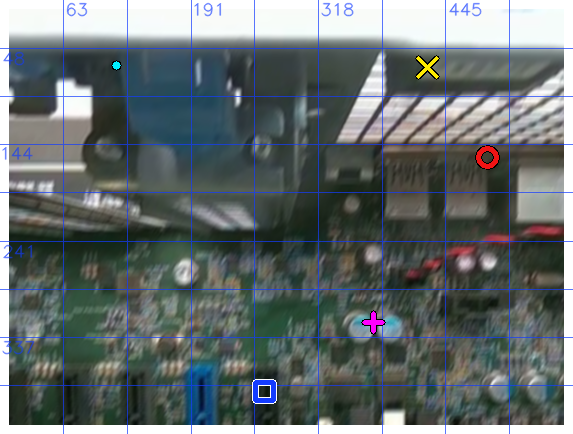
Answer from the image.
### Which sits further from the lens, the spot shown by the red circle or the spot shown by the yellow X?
The spot shown by the red circle.

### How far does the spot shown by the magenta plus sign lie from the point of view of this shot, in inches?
7.3 in.

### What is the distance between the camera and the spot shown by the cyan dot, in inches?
That's 2.9 in.

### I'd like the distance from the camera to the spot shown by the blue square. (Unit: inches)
It's 7.0 in away.

